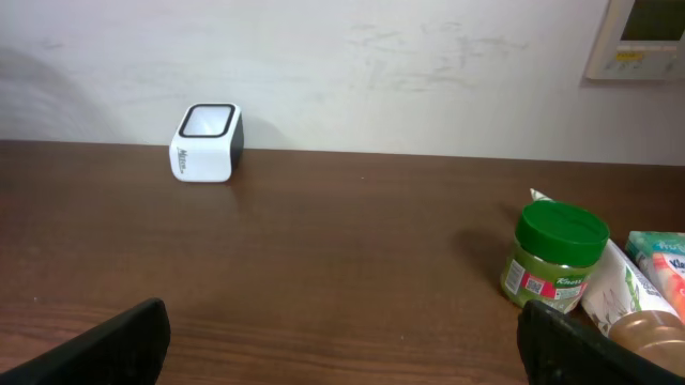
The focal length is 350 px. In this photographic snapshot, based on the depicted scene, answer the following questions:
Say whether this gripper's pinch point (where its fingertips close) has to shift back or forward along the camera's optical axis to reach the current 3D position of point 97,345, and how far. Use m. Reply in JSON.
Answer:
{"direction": "back", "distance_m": 0.025}

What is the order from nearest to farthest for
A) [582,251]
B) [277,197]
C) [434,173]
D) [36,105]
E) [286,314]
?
[582,251], [286,314], [277,197], [434,173], [36,105]

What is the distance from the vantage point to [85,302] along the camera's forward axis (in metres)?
0.320

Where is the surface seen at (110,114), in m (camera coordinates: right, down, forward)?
(-0.424, -0.141, 0.638)

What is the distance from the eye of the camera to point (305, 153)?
62.7 cm

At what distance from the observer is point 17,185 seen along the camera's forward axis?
20.16 inches

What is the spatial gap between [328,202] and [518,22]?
15.45 inches

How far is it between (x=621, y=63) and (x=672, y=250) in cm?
33.0

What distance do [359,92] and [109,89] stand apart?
0.445 meters

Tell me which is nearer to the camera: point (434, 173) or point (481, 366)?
point (481, 366)

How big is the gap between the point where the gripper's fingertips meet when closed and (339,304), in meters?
0.236

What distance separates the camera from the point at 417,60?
55.3cm

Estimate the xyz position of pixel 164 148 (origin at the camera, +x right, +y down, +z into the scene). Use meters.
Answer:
(-0.324, -0.080, 0.640)

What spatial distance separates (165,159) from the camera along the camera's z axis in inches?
23.53

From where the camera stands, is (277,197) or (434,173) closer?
(277,197)

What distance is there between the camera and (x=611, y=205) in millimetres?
480

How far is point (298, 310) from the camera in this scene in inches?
12.34

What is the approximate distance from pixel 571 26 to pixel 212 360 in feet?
2.069

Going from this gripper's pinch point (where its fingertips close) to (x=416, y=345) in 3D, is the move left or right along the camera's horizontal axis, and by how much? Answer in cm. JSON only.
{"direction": "right", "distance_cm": 6.3}

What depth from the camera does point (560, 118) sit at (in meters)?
0.575

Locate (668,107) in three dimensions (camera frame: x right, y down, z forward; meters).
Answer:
(0.528, -0.134, 0.552)

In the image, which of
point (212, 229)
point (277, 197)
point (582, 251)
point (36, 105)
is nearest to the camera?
point (582, 251)

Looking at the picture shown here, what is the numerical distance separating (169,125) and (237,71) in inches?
6.76

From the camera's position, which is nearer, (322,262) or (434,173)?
(322,262)

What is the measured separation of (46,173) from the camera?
0.548 m

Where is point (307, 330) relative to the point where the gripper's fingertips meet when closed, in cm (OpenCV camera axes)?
(-2.7, 8.4, 20.0)

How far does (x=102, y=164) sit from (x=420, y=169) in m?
0.531
